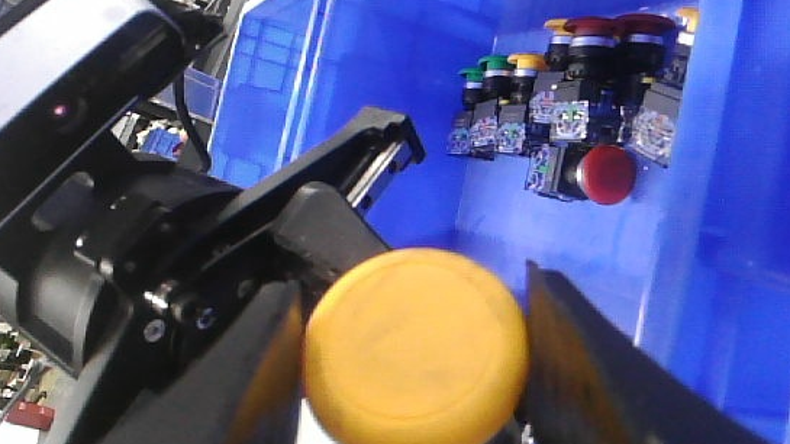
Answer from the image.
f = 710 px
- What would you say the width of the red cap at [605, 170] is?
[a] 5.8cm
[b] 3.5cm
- [b] 3.5cm
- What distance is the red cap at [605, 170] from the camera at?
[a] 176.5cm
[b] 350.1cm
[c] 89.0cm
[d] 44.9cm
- [d] 44.9cm
